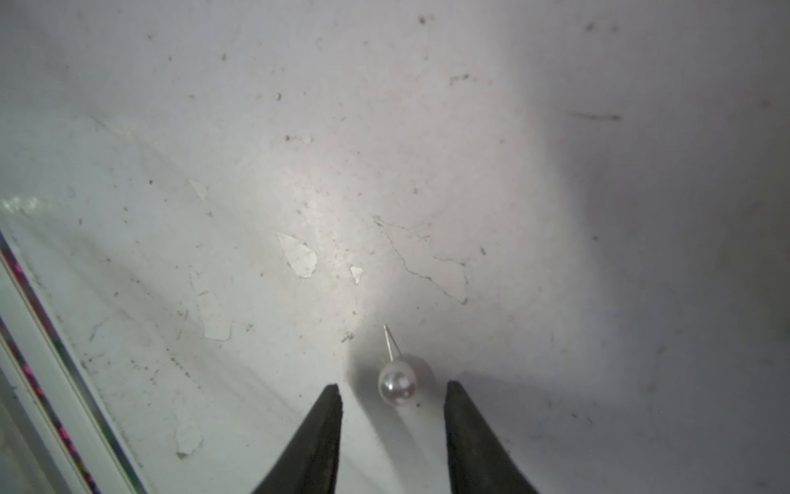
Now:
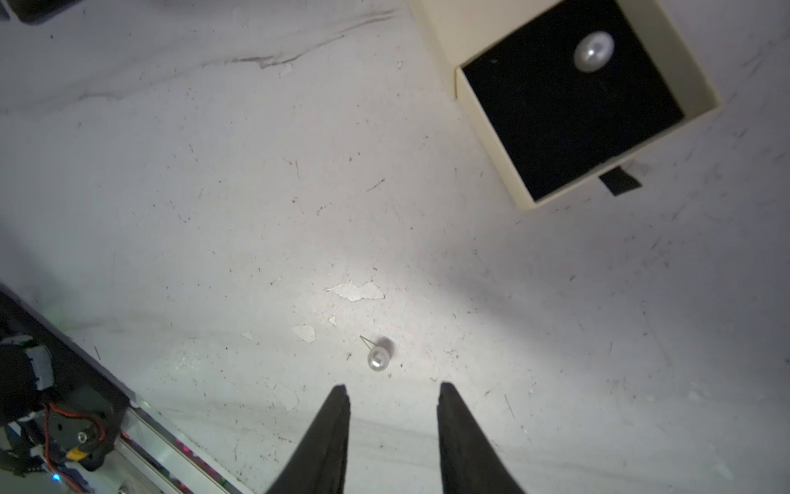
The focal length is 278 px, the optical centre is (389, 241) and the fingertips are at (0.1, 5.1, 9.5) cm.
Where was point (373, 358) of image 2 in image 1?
[392, 377]
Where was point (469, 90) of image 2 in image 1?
out of view
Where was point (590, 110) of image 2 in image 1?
out of view
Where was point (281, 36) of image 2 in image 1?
out of view
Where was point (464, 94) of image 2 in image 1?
out of view
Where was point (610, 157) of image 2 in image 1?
out of view
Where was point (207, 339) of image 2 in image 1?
[123, 144]
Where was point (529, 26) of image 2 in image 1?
out of view
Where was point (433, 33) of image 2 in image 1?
out of view
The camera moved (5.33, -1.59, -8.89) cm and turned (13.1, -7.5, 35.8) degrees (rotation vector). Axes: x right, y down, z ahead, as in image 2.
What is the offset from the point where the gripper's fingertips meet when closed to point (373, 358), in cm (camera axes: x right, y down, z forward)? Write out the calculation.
In image 1: (392, 377)
Lens distortion: small
With the camera's turn undone = (392, 377) rotated by (-13.1, 7.5, -35.8) degrees = (545, 423)
Parallax in x = 545 - 373 = 172 px
Pixels from centre = 545 - 389 = 156 px
Depth = (focal length · move right - pixels from centre · move ahead) / parallax = (278 · 5.33 - 156 · (-8.89)) / 172 = (1481.74 - (-1386.84)) / 172 = 2868.58 / 172 = 16.7 cm
Right of the camera ≈ -1.0 cm
Down from the camera ≈ 6.5 cm
From the fingertips = (right, down, depth) - fingertips = (-1.0, 6.5, 16.7) - (0.1, 5.1, 9.5) = (-1.1, 1.4, 7.2) cm
Between the fingers? no
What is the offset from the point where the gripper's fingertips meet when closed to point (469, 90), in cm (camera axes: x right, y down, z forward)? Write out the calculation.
In image 1: out of view, so can't triangulate
Depth ≈ 12.4 cm
Right of the camera ≈ 3.5 cm
Down from the camera ≈ -6.3 cm
From the fingertips = (right, down, depth) - fingertips = (3.5, -6.3, 12.4) - (0.1, 5.1, 9.5) = (3.4, -11.4, 2.9) cm
Between the fingers? no
